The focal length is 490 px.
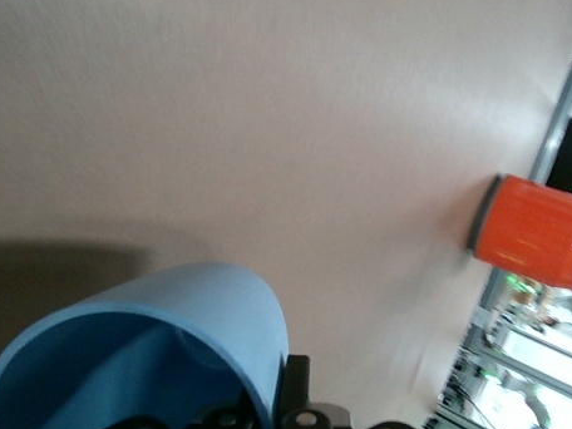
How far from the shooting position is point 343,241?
1.357ft

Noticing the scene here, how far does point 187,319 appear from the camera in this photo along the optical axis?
0.120 meters

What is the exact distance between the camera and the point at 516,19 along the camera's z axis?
64.0 cm

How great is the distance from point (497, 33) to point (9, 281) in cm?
60.0

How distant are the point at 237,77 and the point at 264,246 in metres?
0.115

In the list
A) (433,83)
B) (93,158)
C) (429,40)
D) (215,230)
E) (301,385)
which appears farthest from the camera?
(433,83)

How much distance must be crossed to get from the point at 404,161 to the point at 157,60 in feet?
1.052

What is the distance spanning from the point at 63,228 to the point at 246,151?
106 mm

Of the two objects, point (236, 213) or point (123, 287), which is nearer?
point (123, 287)

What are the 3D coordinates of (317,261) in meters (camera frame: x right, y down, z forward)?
(0.026, 0.038, 0.387)

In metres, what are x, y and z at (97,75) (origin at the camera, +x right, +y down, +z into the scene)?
(-0.068, -0.050, 0.178)

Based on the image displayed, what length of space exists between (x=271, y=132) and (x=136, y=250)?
10.1 cm

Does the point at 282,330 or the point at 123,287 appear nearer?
the point at 123,287

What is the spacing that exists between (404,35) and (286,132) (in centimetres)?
15.5

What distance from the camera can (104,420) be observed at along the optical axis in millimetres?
169

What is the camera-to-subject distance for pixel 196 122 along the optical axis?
22.6 cm

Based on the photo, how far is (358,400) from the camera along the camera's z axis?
650mm

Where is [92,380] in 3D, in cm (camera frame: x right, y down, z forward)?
(-6.5, 5.6, 16.7)

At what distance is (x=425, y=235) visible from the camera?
639 millimetres

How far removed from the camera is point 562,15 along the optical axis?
3.002 feet

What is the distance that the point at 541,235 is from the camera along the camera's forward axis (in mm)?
834

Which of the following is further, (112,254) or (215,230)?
(215,230)

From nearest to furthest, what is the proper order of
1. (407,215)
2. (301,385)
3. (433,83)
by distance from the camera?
1. (301,385)
2. (433,83)
3. (407,215)
